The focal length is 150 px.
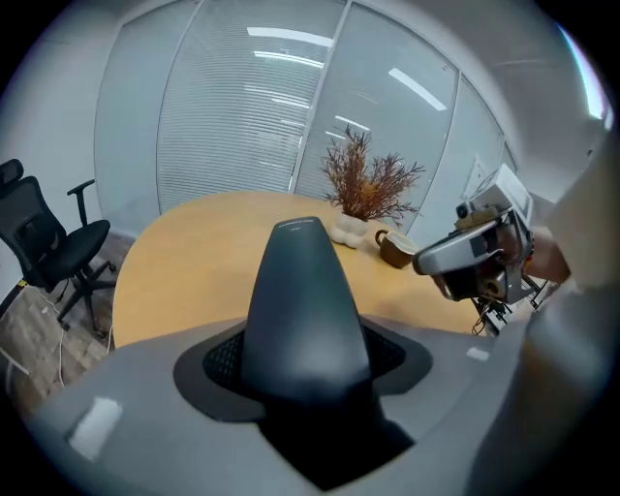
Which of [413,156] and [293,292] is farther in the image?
[413,156]

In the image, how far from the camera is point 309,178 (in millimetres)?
929

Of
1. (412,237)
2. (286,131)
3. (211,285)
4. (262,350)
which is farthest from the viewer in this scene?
(412,237)

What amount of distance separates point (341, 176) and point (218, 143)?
3.025ft

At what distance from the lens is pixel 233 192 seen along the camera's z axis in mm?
610

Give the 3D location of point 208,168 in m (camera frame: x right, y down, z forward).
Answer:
(-0.661, -0.520, 0.797)

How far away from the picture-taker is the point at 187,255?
0.201 meters

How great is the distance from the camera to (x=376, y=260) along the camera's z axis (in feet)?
1.179

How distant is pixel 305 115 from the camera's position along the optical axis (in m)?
0.720

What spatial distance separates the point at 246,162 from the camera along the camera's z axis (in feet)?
2.699

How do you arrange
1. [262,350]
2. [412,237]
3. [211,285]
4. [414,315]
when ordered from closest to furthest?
[262,350] → [211,285] → [414,315] → [412,237]

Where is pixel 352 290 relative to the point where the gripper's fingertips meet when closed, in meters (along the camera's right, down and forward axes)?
(0.067, 0.022, 0.127)

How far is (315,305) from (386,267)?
32.1cm

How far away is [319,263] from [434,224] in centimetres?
161.9

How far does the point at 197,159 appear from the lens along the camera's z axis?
0.752 m

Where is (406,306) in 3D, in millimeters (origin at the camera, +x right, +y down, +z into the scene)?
(179, 111, 226)

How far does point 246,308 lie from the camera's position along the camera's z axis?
16.0 cm

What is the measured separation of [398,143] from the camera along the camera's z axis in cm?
83.3

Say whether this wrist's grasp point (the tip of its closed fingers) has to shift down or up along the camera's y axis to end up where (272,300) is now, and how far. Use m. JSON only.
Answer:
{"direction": "up", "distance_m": 0.021}

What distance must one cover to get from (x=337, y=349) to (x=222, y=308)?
0.145m

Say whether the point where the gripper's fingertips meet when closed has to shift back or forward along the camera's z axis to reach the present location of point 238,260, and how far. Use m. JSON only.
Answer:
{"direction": "forward", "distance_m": 0.120}

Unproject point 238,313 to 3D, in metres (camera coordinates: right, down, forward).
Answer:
(-0.080, 0.078, 0.151)

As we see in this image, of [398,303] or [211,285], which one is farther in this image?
[398,303]

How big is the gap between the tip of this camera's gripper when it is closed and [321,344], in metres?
0.045

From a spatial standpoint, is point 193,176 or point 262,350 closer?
point 262,350

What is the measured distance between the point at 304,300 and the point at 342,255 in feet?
0.884

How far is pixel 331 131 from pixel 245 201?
727mm
